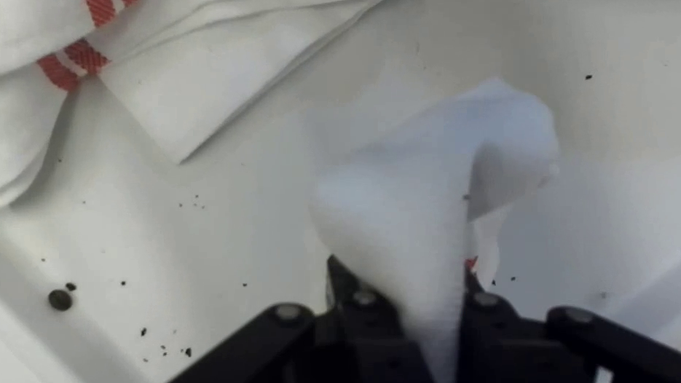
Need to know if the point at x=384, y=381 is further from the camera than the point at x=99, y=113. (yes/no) No
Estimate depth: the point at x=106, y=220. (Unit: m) Approx. 0.234 metres
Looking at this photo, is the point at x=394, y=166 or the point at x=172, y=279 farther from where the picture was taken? The point at x=172, y=279
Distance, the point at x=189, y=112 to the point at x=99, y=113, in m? Approx. 0.041 metres
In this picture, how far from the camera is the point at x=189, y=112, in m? Approx. 0.224 metres
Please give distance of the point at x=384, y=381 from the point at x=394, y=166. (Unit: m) Approx. 0.061 metres
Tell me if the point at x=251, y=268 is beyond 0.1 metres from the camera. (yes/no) Yes
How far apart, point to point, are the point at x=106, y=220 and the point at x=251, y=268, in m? Approx. 0.070 metres
